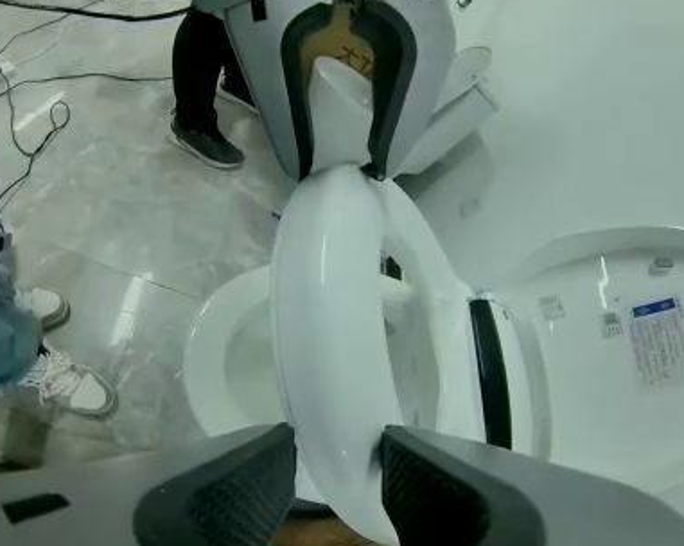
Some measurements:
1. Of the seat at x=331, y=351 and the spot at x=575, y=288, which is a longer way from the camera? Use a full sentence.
Seen from the camera, of the seat at x=331, y=351 and the spot at x=575, y=288 the further one is the spot at x=575, y=288.
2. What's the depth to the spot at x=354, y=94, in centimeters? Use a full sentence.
The spot at x=354, y=94 sits 103.7 centimeters from the camera.
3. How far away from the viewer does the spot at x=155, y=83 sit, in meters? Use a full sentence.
The camera is separated from the spot at x=155, y=83 by 0.937 meters.
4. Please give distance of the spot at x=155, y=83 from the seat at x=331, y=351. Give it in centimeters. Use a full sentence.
From the spot at x=155, y=83 to the seat at x=331, y=351 it is 144.6 centimeters.
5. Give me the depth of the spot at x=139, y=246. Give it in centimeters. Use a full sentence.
The z-distance from the camera to the spot at x=139, y=246 is 66.1 centimeters.
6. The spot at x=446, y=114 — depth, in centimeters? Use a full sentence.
Looking through the camera, the spot at x=446, y=114 is about 89.3 centimeters away.
